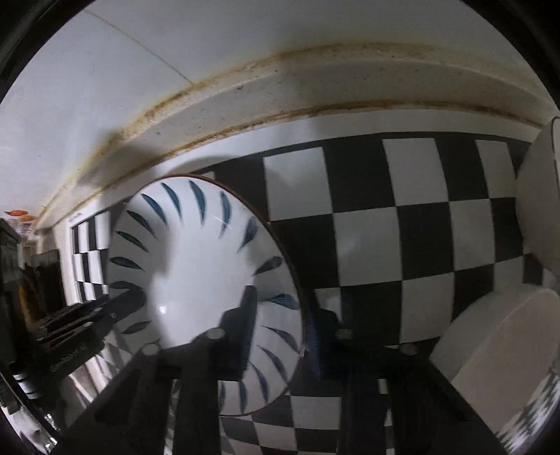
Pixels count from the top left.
The z-distance from the camera to the spot at pixel (96,215) is 202 millimetres.
The segment joining the spot at pixel (329,386) and the spot at pixel (394,375) has a length of 85 millimetres.
The estimated depth of the spot at pixel (253,60) from the camera is 94 millimetres.
The camera sees the spot at pixel (353,217) at a depth of 124 millimetres.
